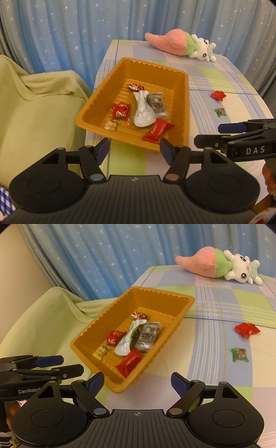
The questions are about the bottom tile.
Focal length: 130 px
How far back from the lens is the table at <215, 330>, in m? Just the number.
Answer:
0.278
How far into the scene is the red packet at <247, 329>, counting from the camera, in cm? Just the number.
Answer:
22.1
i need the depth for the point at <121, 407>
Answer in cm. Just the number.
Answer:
23.8
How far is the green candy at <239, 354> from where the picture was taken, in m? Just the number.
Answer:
0.207
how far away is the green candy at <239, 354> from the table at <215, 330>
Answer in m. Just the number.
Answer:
0.092
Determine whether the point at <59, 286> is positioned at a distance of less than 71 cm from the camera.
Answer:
No.
